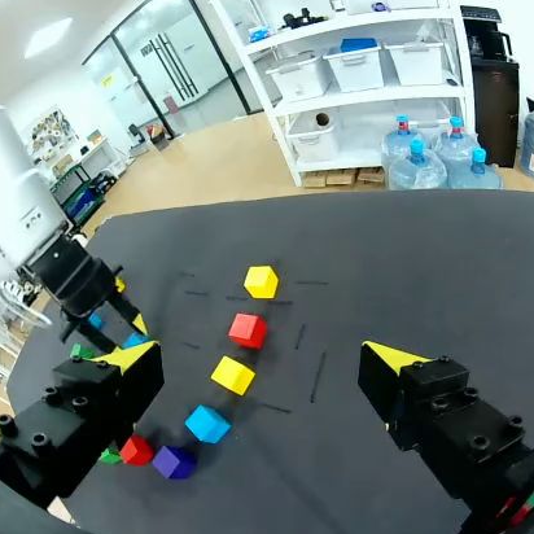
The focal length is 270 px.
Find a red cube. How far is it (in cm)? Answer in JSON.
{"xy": [249, 329], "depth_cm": 29.7}
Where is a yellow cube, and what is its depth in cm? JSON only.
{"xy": [231, 375], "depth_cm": 26.6}
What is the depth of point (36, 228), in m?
0.22
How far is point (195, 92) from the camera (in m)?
3.61
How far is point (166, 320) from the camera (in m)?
0.40
